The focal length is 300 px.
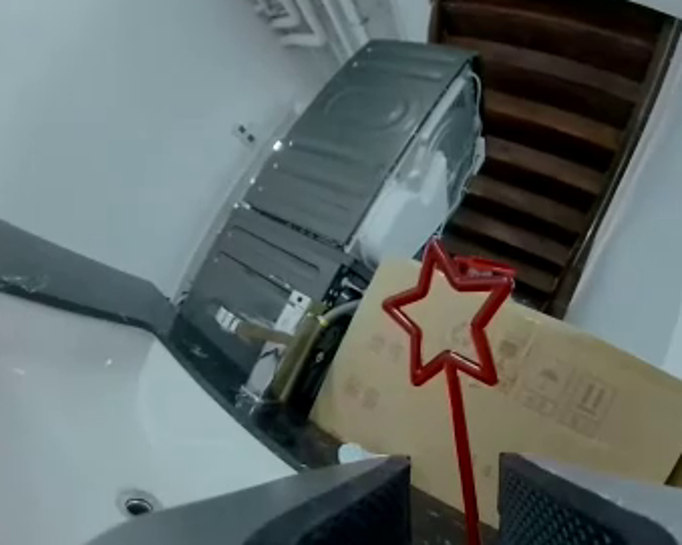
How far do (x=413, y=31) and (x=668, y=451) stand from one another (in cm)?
226.3

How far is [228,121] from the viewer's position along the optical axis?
93.30 inches

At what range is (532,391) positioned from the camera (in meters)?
0.292

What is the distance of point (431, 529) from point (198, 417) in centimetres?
34.8

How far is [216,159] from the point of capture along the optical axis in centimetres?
243.3

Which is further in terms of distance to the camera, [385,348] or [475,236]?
[475,236]

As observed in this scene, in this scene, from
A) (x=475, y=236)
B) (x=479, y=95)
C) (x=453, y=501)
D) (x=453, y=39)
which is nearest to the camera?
(x=453, y=501)

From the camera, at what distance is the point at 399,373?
0.396m

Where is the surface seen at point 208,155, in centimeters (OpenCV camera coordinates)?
(-104.2, -87.5, 237.5)

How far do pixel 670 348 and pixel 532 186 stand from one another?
1.564m

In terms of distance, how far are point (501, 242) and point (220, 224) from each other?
7.416 ft

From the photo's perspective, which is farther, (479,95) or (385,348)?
(479,95)

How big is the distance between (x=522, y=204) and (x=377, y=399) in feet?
5.758

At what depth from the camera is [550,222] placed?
1.554 meters

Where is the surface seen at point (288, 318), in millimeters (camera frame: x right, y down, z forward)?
(-76, 65, 456)

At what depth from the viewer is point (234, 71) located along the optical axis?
2202mm

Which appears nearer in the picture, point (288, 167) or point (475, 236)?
point (288, 167)

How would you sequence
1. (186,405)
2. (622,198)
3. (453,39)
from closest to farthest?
(186,405)
(622,198)
(453,39)

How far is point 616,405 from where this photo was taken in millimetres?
232

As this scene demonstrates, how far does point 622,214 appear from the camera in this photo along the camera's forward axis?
44.90 inches

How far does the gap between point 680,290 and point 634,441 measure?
451 mm

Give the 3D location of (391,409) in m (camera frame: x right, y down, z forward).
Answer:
(0.060, 0.187, 0.391)

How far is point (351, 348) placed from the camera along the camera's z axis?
450mm
